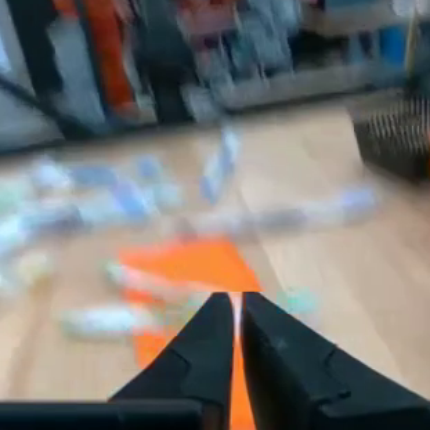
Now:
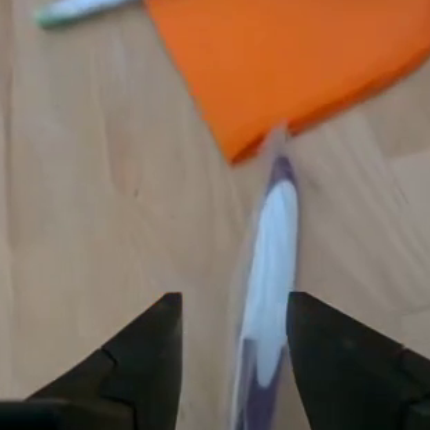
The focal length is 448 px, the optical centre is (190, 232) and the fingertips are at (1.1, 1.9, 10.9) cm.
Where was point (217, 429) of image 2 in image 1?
out of view
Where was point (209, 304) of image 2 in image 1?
out of view
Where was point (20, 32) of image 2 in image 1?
[47, 333]
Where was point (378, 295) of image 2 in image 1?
out of view
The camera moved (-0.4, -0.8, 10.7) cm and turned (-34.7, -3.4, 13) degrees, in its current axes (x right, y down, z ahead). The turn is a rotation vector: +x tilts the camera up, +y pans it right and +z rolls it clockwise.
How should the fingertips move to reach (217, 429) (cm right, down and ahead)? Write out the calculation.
Same point in image 1: out of view, so can't triangulate
Depth by eye: about 12.5 cm
Right of the camera = (x - centre x) * depth / focal length = (217 - 190) * 12.5 / 448 = 0.8 cm
Down from the camera = (y - centre y) * depth / focal length = (429 - 232) * 12.5 / 448 = 5.5 cm
From the fingertips = (right, down, depth) - fingertips = (0.8, 5.5, 12.5) - (1.1, 1.9, 10.9) = (-0.3, 3.6, 1.6) cm
Would closing now pinch that exact spot? no
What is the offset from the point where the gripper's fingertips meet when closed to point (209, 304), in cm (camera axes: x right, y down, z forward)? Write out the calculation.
Same point in image 1: out of view, so can't triangulate
Depth by eye: about 14.0 cm
Right of the camera = (x - centre x) * depth / focal length = (209 - 190) * 14.0 / 448 = 0.6 cm
Down from the camera = (y - centre y) * depth / focal length = (304 - 232) * 14.0 / 448 = 2.2 cm
From the fingertips = (right, down, depth) - fingertips = (0.6, 2.2, 14.0) - (1.1, 1.9, 10.9) = (-0.5, 0.3, 3.1) cm
Would closing now pinch that exact spot? no
